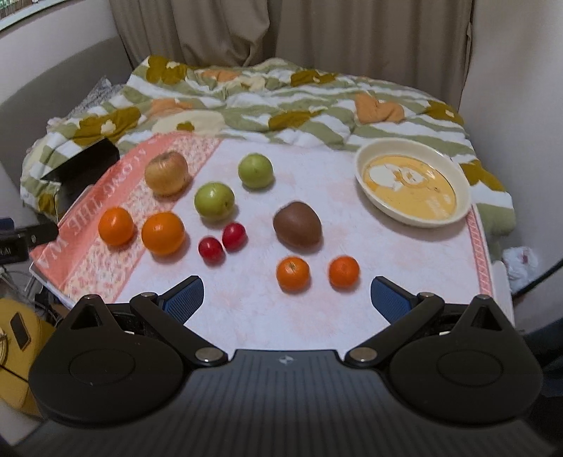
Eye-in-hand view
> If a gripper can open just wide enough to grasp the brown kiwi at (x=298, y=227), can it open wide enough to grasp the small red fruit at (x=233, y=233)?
Yes
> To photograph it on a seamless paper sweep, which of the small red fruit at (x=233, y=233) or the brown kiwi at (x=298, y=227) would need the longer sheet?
The brown kiwi
